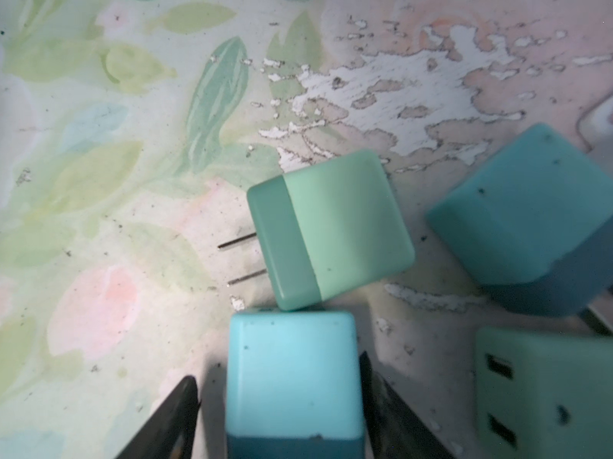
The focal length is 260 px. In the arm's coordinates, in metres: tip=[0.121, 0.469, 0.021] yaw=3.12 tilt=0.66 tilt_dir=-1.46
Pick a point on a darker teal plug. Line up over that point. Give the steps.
Darker teal plug: at (531, 214)
Where the gripper would land: (273, 388)
Gap right in the picture ≈ 0.080 m
Gap up in the picture ≈ 0.053 m
Picture right, in the arm's axes = (cos(yaw), sin(yaw)) = (cos(3.12), sin(3.12)) = (-1.000, 0.022)
Picture up, in the arm's axes = (-sin(yaw), cos(yaw)) = (-0.022, -1.000)
Move = gap right · picture right + gap up · picture up = 0.080 · (-1.000, 0.022) + 0.053 · (-0.022, -1.000) = (-0.081, -0.051) m
New position = tip + move = (0.121, 0.469) + (-0.081, -0.051) = (0.040, 0.418) m
Length of the move = √((-0.081)² + (-0.051)²) = 0.096 m
Already lined up (within 0.02 m)? 0.096 ≥ 0.02, so no
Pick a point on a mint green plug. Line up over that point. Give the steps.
Mint green plug: at (332, 230)
Where the gripper would land: (273, 388)
Gap right in the picture ≈ 0.021 m
Gap up in the picture ≈ 0.049 m
Picture right, in the arm's axes = (cos(yaw), sin(yaw)) = (cos(3.12), sin(3.12)) = (-1.000, 0.022)
Picture up, in the arm's axes = (-sin(yaw), cos(yaw)) = (-0.022, -1.000)
Move = gap right · picture right + gap up · picture up = 0.021 · (-1.000, 0.022) + 0.049 · (-0.022, -1.000) = (-0.022, -0.049) m
New position = tip + move = (0.121, 0.469) + (-0.022, -0.049) = (0.099, 0.420) m
Length of the move = √((-0.022)² + (-0.049)²) = 0.054 m
Already lined up (within 0.02 m)? 0.054 ≥ 0.02, so no
